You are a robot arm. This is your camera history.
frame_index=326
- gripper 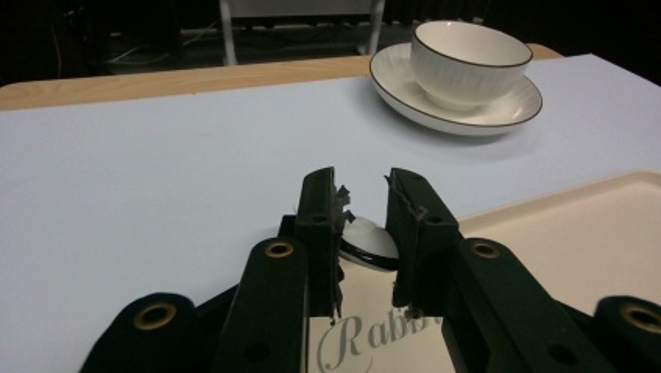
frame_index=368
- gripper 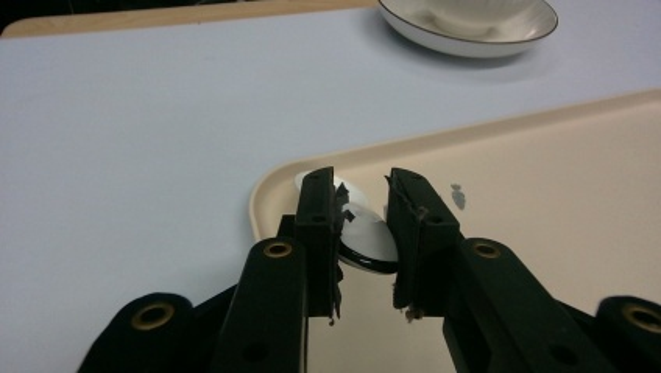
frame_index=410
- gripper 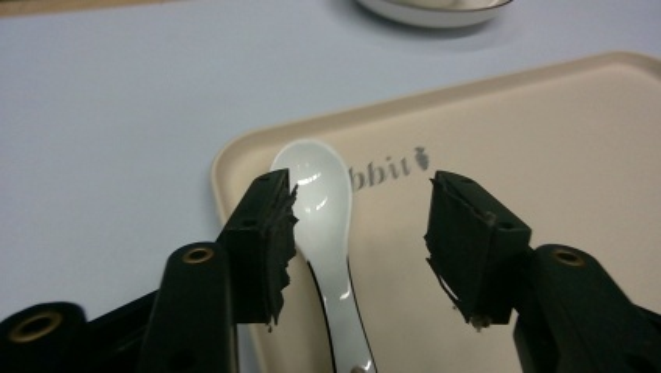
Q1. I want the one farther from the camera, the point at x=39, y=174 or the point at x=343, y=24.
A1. the point at x=343, y=24

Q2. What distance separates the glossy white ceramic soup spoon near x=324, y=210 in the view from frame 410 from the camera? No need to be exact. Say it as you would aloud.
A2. eighteen centimetres

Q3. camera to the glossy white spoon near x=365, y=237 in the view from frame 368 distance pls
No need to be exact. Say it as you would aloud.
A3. ten centimetres

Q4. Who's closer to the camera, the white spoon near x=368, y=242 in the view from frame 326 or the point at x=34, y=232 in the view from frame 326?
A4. the white spoon near x=368, y=242 in the view from frame 326

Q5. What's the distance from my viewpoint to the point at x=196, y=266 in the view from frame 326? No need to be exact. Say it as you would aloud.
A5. twenty-one centimetres

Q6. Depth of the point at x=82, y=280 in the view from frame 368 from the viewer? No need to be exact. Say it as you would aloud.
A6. seventeen centimetres

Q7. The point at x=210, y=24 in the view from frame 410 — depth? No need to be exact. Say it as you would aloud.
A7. thirty-two centimetres

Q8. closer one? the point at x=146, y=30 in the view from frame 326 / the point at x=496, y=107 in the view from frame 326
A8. the point at x=496, y=107 in the view from frame 326

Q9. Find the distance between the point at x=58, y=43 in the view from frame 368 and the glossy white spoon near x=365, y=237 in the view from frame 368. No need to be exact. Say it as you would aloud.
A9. thirty-seven centimetres

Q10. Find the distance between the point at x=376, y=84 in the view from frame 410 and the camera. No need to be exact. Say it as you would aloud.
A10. twenty-seven centimetres

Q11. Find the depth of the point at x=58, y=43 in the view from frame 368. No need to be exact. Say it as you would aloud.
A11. thirty-one centimetres

